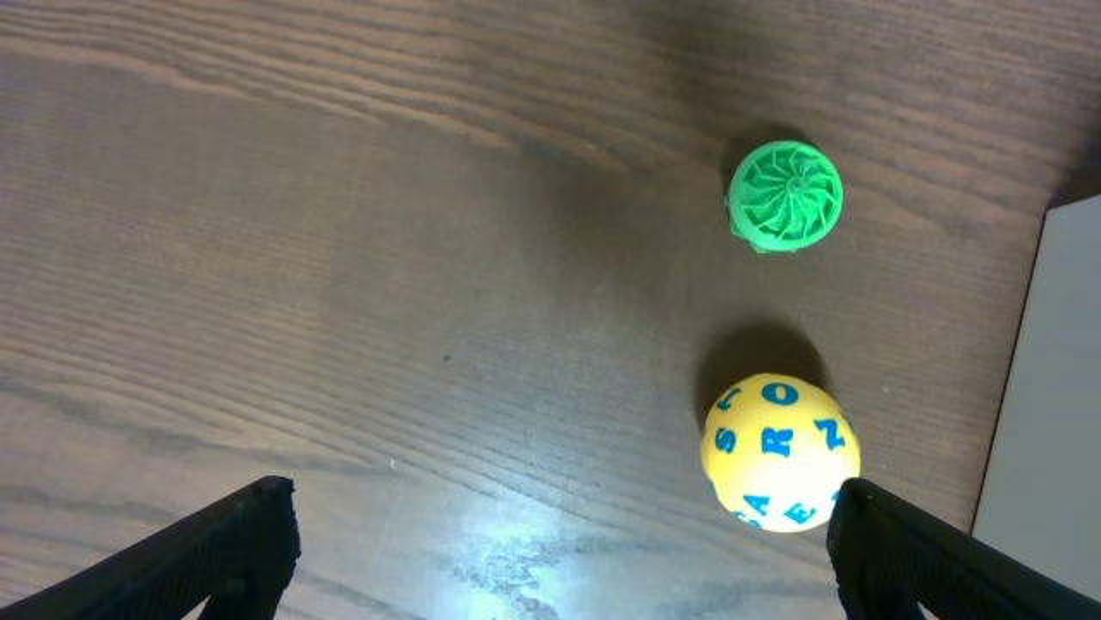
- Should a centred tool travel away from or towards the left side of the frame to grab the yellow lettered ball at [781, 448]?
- Away from.
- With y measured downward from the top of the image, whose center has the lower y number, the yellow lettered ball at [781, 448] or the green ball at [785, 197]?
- The green ball.
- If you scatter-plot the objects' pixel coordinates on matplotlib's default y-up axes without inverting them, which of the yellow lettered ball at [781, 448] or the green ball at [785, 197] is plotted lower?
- The green ball.
